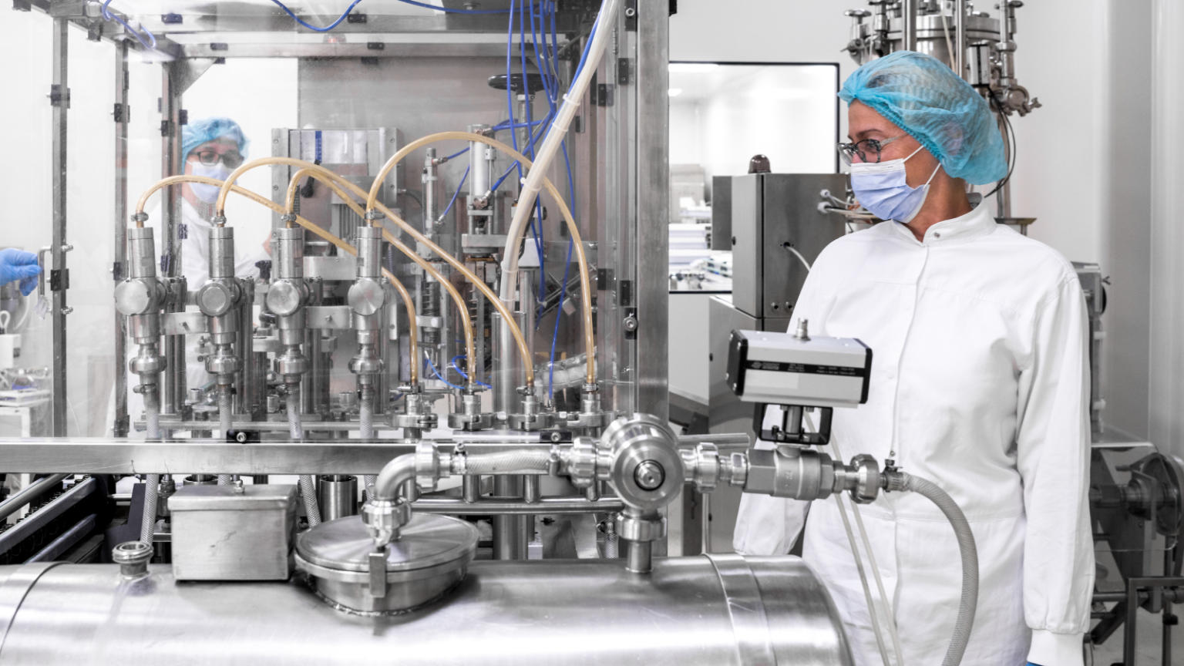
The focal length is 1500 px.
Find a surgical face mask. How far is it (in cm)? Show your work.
Location: (888, 189)
Opposite edges: (852, 176), (923, 202)
Size in the image = √((923 − 852)² + (202 − 176)²) = 76 px
Real size ≈ 12.9 cm
Depth = focal length × real size / size in the image = 1500 × 12.9 / 76 = 254.6 cm
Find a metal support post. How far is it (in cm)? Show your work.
Location: (61, 220)
Opposite edges: (57, 434), (61, 18)
Size in the image = √((61 − 57)² + (434 − 18)²) = 416 px
Real size ≈ 68.6 cm
Depth = focal length × real size / size in the image = 1500 × 68.6 / 416 = 247.4 cm
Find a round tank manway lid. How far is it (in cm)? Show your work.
Location: (400, 551)
Opposite edges: (296, 546), (476, 539)
Size in the image = √((476 − 296)² + (546 − 539)²) = 180 px
Real size ≈ 23.2 cm
Depth = focal length × real size / size in the image = 1500 × 23.2 / 180 = 193.3 cm
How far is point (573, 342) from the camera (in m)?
2.476
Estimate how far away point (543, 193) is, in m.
2.474
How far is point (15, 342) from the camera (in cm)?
248.6
